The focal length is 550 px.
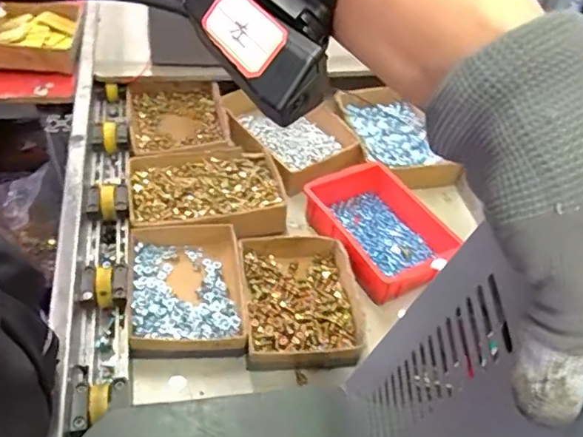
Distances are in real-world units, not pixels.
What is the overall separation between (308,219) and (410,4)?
593 mm

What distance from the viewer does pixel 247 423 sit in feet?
1.582

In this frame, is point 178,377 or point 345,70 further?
point 345,70

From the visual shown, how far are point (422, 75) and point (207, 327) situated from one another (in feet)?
1.579

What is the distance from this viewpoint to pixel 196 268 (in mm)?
707

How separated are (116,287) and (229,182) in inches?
10.25

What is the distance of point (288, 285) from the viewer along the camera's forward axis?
2.297 feet

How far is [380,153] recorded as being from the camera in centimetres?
89.5

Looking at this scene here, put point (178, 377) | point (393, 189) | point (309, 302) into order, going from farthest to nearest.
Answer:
point (393, 189) → point (309, 302) → point (178, 377)

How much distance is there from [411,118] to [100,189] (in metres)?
0.533

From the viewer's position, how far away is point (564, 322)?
0.172m

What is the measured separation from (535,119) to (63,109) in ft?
2.734

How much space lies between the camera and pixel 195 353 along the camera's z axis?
2.023 feet

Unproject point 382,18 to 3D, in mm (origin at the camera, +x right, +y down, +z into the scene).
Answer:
(33, -73, 211)

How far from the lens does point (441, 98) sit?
18.9 centimetres

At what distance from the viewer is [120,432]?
0.457m

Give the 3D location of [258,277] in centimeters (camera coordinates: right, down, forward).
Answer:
(-4.3, 7.7, 70.2)

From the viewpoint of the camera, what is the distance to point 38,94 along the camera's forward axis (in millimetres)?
863

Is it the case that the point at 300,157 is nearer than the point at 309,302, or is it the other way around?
the point at 309,302

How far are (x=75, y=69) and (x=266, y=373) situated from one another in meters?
0.600

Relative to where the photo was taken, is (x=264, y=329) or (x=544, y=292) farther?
(x=264, y=329)

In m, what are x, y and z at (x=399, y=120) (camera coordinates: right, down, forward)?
(0.181, -0.164, 0.960)

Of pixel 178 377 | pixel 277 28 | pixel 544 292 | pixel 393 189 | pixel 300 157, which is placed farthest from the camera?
pixel 300 157
